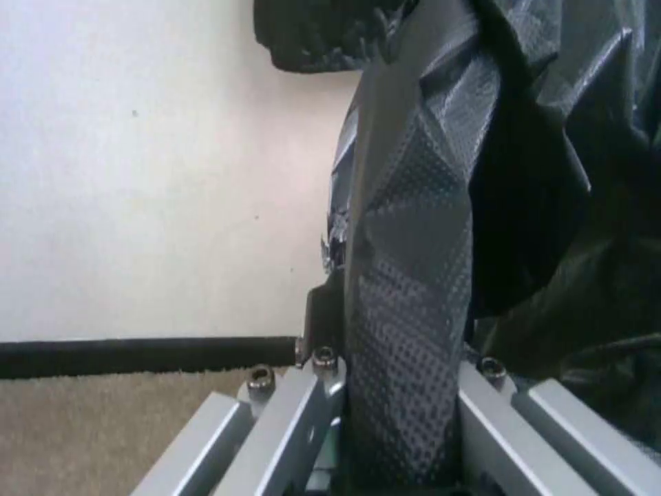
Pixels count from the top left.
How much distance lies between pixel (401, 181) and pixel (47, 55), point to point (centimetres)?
Approx. 37.8cm.
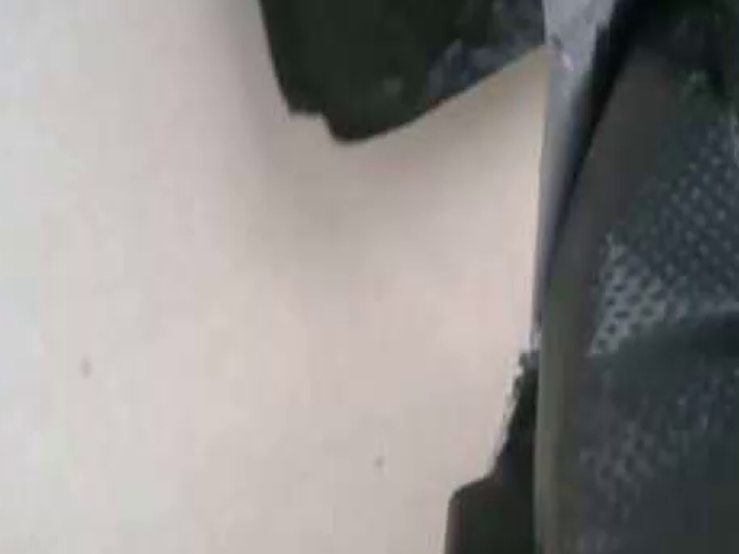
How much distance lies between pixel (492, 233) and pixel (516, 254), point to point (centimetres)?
Approx. 1.9cm.
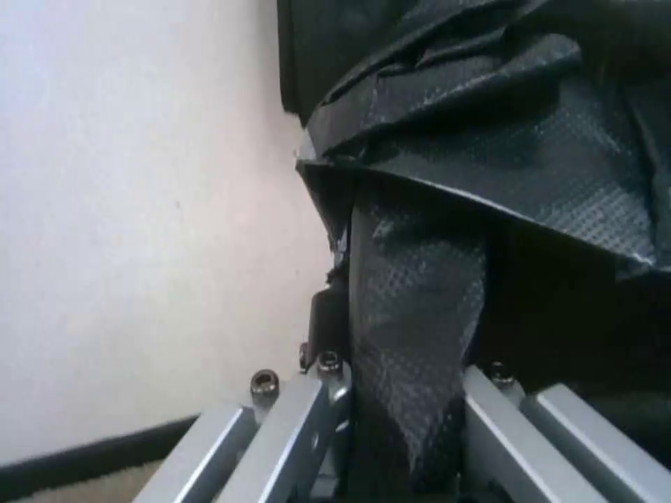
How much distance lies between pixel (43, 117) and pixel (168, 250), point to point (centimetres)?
Approx. 15.0cm.
